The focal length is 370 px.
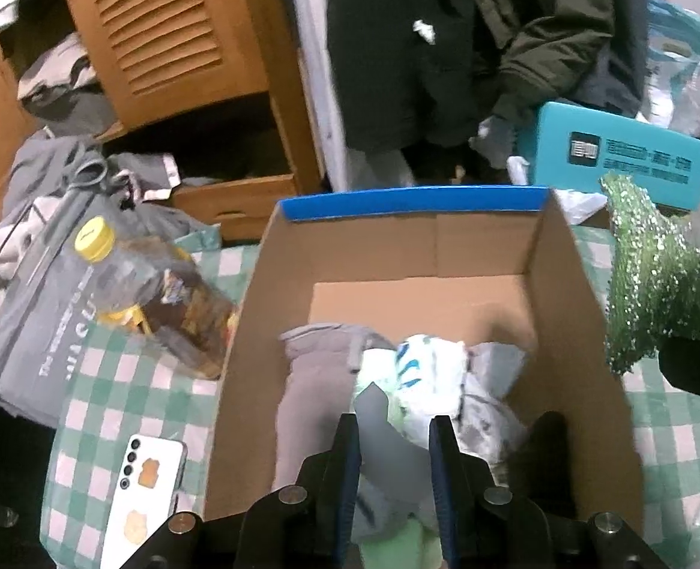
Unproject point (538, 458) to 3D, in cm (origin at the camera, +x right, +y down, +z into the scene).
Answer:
(12.8, 11.8, 20.7)

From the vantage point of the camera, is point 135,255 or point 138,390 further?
point 138,390

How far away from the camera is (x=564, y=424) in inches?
8.60

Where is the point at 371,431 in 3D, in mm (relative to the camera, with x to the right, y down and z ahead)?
(7, 50, 119)

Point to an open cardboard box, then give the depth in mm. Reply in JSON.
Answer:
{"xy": [580, 310], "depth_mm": 206}

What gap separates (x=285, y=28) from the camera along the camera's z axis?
0.587 m

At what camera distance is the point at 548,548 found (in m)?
0.050

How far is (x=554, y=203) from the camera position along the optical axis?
24.5 centimetres

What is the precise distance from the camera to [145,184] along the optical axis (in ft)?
2.670

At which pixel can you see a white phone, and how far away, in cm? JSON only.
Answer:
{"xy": [142, 502], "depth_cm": 26.1}

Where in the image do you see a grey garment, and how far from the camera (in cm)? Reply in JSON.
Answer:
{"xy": [316, 394], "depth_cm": 24.5}

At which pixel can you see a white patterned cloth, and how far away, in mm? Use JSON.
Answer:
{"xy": [430, 364], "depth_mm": 255}

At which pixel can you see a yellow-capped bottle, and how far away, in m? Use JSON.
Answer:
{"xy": [154, 292], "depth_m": 0.240}

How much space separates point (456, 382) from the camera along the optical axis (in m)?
0.247

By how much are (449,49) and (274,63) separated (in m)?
0.319

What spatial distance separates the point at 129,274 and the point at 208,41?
53.2 cm

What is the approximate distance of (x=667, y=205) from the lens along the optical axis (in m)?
0.444

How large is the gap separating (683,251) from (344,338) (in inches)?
8.37

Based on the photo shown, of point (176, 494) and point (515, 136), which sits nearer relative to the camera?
point (176, 494)

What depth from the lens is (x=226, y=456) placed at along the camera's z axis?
19.0 centimetres

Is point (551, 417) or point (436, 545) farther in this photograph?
point (551, 417)

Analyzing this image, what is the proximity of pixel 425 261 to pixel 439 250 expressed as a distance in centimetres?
2.0
